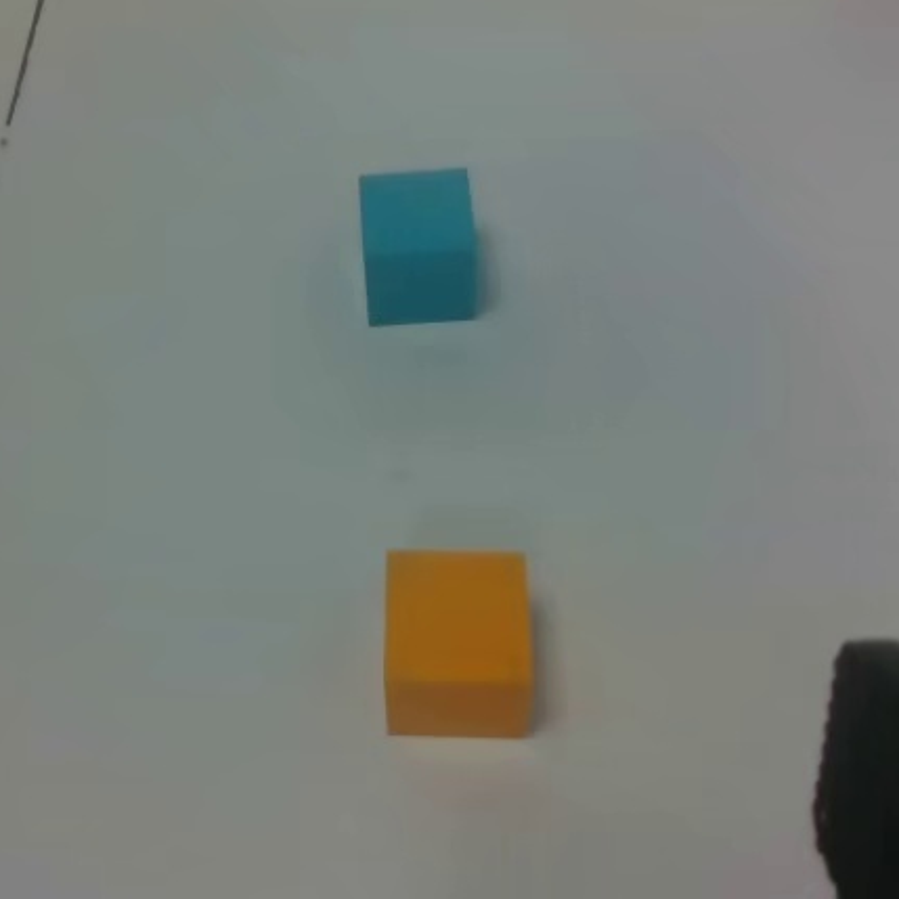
**Question:** is the orange cube at (457, 642) thinner than 0.1 meters across
True or false?
**Answer:** True.

